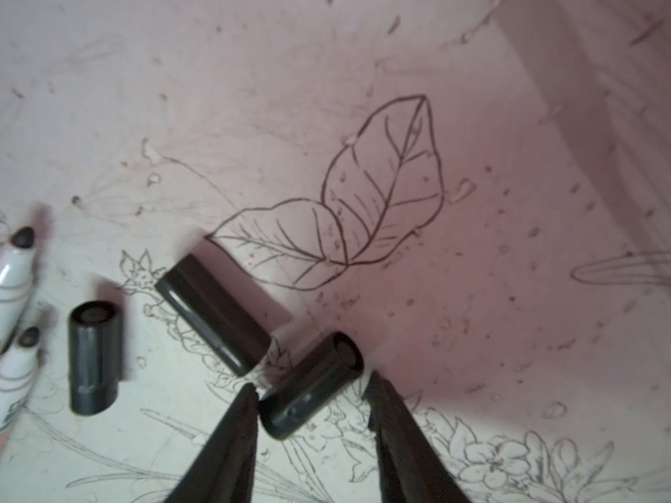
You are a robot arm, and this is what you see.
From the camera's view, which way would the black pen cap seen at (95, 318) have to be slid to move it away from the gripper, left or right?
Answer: left
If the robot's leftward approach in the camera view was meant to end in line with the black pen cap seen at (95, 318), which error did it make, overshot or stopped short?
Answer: stopped short
